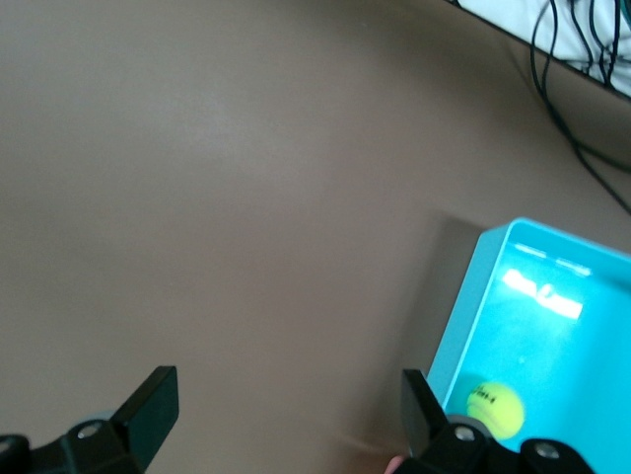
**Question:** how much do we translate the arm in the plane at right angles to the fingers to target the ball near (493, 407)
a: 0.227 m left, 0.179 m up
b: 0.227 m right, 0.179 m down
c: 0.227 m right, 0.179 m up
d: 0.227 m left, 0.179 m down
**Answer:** b

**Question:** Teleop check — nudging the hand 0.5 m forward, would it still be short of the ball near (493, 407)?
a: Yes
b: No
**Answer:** b

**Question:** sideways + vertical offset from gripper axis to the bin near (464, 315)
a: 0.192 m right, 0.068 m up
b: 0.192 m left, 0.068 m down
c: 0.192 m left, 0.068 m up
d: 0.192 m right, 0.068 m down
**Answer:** d

